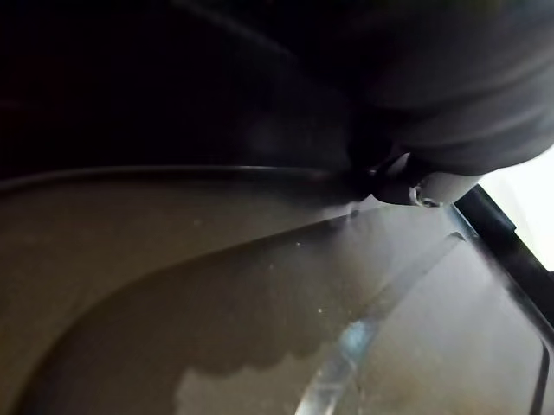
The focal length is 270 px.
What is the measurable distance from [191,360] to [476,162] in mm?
95

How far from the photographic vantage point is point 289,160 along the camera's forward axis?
0.100m

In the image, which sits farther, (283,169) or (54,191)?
(283,169)

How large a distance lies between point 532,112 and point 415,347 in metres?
0.087

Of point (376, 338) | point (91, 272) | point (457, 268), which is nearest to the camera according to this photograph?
point (91, 272)

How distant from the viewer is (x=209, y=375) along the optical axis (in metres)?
0.061

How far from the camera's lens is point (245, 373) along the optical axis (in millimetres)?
66

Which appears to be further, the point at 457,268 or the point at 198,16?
the point at 457,268

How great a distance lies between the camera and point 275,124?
0.085 meters

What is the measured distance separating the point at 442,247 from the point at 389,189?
0.230 feet

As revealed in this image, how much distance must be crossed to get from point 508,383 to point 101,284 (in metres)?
0.180

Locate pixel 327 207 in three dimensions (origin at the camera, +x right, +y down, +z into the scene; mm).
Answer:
(18, -6, 110)

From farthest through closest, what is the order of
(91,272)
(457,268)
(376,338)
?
(457,268)
(376,338)
(91,272)

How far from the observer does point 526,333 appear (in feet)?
0.550

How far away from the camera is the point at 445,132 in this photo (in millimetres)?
73

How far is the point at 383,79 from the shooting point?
0.210 feet

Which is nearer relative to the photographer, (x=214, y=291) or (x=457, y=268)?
(x=214, y=291)

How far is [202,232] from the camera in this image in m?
0.075

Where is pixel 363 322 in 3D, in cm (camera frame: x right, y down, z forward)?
(2.9, 3.6, 9.9)

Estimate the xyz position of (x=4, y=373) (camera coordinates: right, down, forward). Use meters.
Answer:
(-0.045, 0.024, 0.043)

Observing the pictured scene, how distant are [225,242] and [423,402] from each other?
91 millimetres

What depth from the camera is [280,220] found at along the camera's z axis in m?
0.093

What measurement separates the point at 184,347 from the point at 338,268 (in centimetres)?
6.1
